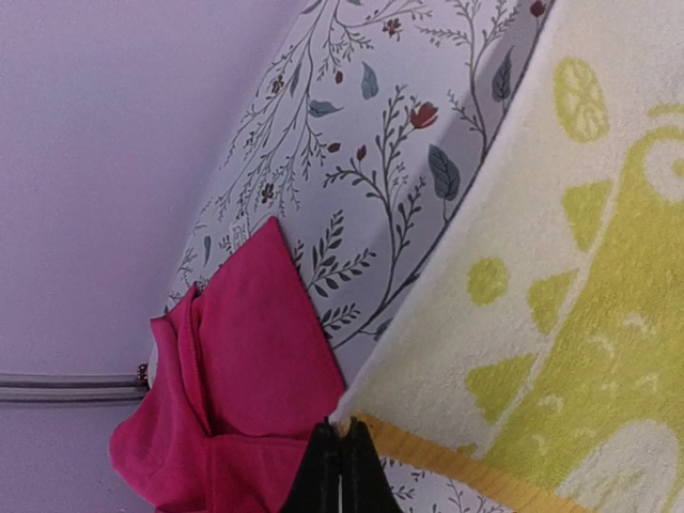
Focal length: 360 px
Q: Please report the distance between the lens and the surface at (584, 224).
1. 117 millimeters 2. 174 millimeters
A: 1. 117 millimeters
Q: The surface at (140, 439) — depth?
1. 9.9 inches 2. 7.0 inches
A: 1. 9.9 inches
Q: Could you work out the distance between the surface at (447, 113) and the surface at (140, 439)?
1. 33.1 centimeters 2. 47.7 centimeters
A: 1. 33.1 centimeters
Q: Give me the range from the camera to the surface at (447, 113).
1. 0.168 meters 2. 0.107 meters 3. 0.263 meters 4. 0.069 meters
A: 1. 0.168 meters
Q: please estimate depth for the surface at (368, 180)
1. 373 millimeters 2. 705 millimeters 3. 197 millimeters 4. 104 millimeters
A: 3. 197 millimeters
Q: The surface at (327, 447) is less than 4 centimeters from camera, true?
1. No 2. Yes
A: 1. No
